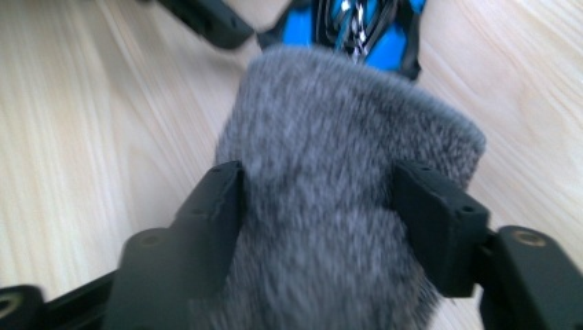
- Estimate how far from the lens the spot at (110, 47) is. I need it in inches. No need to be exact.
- About 7 in
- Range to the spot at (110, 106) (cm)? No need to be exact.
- About 16 cm
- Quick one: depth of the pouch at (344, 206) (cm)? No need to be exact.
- About 10 cm
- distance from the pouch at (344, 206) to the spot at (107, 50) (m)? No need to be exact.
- About 0.16 m
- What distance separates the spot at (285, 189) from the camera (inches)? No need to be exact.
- About 4 in
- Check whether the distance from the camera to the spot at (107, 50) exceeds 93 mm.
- Yes
